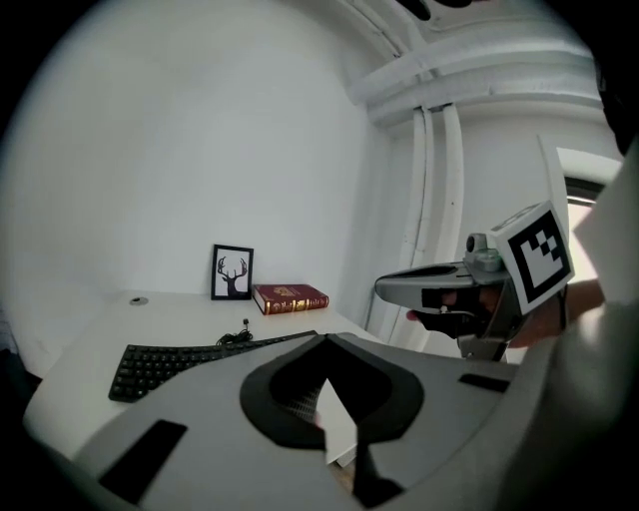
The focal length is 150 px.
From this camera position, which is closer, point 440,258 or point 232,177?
point 232,177

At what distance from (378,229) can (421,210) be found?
378 mm

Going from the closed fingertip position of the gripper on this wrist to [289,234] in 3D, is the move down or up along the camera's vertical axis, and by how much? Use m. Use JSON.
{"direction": "up", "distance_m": 0.156}

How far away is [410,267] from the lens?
0.677 m

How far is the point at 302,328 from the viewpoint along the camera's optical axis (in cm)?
42.8

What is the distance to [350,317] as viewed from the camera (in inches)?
39.51

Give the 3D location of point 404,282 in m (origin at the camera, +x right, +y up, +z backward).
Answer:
(0.071, -0.022, -0.117)

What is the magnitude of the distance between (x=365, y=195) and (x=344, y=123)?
1.503 ft

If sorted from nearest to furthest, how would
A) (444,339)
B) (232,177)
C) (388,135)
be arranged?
1. (232,177)
2. (444,339)
3. (388,135)

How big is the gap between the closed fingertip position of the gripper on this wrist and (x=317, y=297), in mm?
485

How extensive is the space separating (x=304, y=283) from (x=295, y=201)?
398 millimetres

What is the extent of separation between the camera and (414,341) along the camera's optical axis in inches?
23.96

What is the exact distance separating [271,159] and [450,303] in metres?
0.703

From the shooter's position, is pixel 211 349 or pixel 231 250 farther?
pixel 231 250

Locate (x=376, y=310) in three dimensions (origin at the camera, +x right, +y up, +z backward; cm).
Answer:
(40.6, -39.3, -102.5)

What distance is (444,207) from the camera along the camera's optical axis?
55.6 centimetres

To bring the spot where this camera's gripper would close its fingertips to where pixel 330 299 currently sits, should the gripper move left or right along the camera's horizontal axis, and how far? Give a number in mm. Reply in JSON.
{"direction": "right", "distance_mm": 50}

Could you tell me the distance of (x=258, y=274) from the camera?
602 millimetres

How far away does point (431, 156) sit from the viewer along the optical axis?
588 mm

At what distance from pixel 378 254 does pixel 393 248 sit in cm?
12.6

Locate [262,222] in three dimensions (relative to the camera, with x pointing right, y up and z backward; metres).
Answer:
(-0.239, 0.142, -0.579)

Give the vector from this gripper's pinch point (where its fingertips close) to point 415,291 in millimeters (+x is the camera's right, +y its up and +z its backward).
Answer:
(70, 24, -1)

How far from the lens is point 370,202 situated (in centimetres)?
92.3

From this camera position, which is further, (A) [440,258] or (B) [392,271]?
(B) [392,271]

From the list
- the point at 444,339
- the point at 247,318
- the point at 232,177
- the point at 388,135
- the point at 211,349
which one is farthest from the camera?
the point at 388,135

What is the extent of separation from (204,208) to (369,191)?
0.901 metres

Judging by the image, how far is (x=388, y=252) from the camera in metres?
0.988
